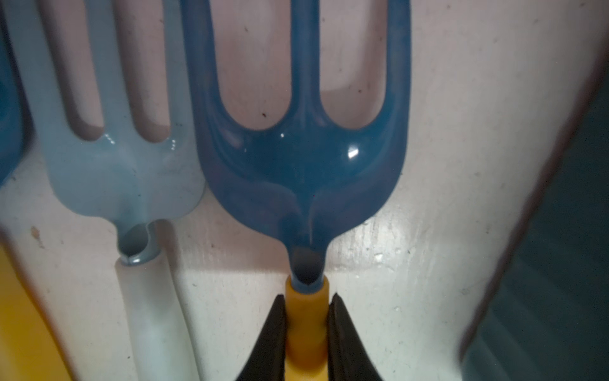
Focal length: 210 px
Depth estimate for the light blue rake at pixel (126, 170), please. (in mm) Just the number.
85
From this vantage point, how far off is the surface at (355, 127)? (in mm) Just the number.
86
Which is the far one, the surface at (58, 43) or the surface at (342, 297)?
surface at (342, 297)
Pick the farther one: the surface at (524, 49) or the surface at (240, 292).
surface at (240, 292)
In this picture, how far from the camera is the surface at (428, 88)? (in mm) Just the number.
82
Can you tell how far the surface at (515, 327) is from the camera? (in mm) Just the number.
97
